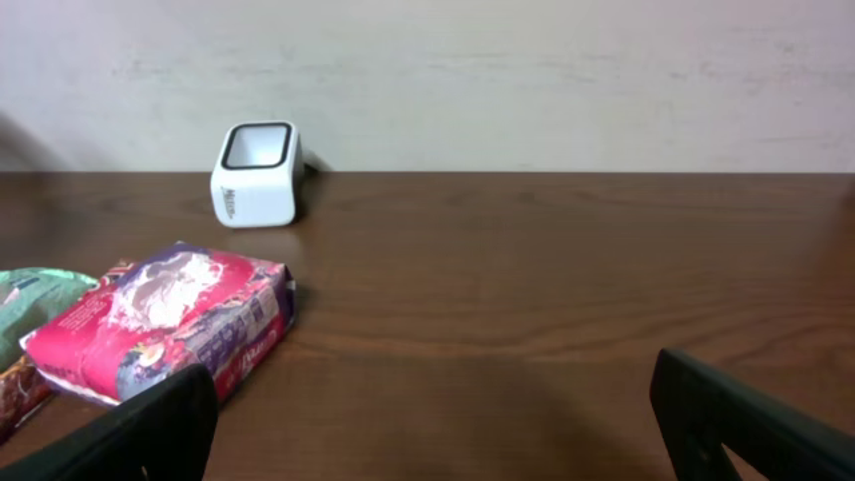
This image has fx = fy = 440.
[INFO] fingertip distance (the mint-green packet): 0.37 m
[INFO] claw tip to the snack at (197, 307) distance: 0.24 m
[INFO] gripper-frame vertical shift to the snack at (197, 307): down: 0.09 m
